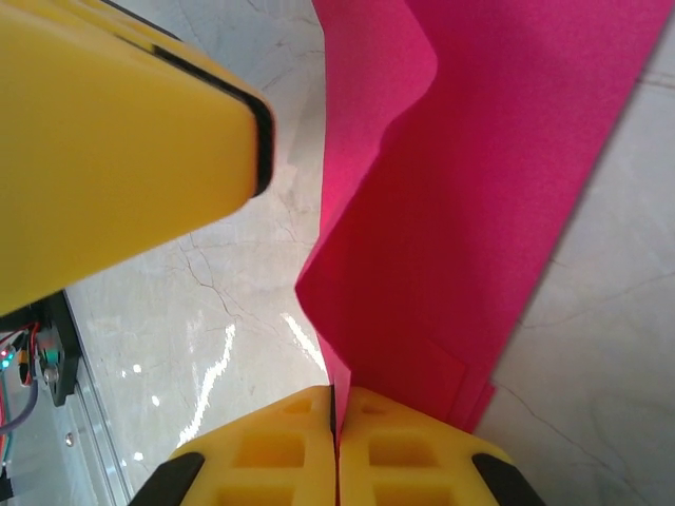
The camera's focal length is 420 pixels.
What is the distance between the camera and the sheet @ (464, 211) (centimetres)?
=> Depth: 7.0 centimeters.
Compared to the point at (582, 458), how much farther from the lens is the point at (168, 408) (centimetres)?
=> The point at (168, 408) sits 11.7 centimeters further back.
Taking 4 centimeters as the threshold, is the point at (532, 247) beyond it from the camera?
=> yes
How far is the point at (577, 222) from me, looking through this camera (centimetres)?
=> The camera is 6.1 centimeters from the point at (577, 222).
